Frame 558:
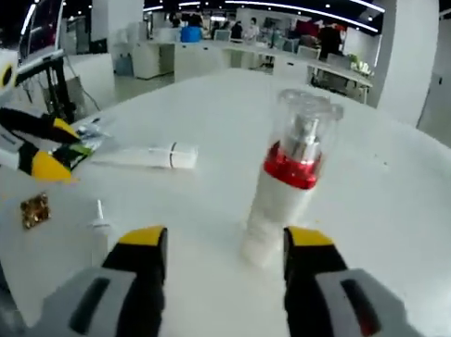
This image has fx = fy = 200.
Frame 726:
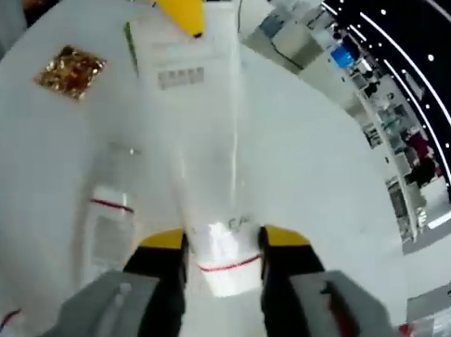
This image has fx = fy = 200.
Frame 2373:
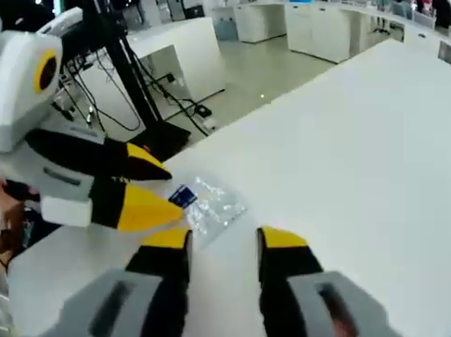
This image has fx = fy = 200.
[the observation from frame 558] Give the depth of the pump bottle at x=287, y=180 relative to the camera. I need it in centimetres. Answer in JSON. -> {"value_cm": 11.3}
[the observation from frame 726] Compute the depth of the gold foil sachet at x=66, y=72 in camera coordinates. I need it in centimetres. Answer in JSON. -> {"value_cm": 12.3}
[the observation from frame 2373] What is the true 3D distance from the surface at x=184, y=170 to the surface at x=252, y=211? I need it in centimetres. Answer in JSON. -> {"value_cm": 7.9}
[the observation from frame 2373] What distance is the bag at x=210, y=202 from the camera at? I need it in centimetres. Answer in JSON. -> {"value_cm": 15.7}
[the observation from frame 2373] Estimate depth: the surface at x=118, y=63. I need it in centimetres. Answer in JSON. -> {"value_cm": 33.6}
